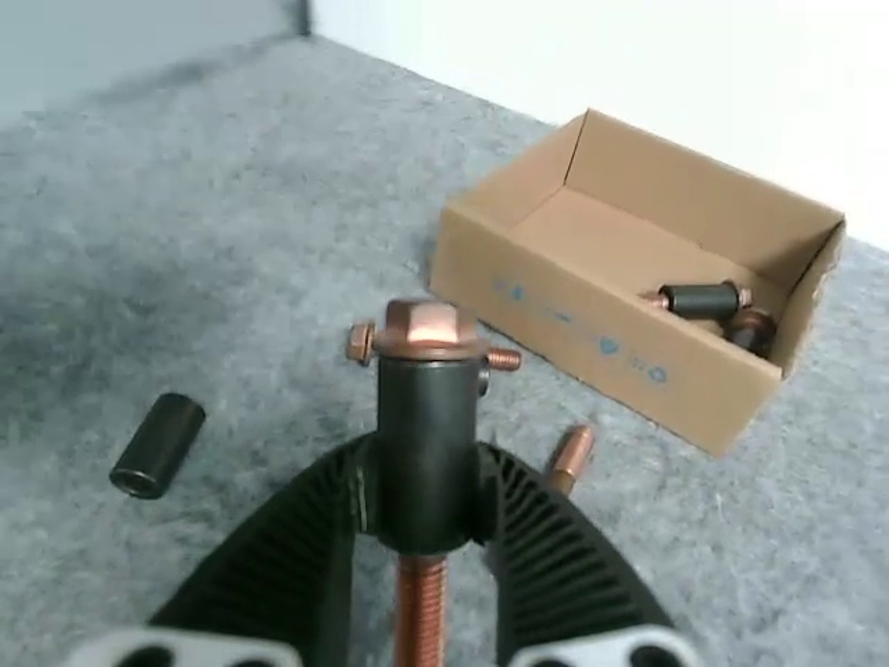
Operator: Estimate the real-world distance between the copper hex-head bolt at (424, 327) and the spare black sleeve at (157, 442). Tell me briefly.
Robot: Around 14.9 cm.
Operator: How about the spare black sleeve at (157, 442), does it exceed 4.2 cm across? (Y/N)
Robot: N.
Operator: Let me know the length of the spare black sleeve at (157, 442). Tell me briefly.
Robot: Probably 3.7 cm.
Operator: What's the distance to the short black cylindrical sleeve at (424, 431) from the camera position? Use a full sentence.
Robot: The short black cylindrical sleeve at (424, 431) sits about 10.7 cm away.
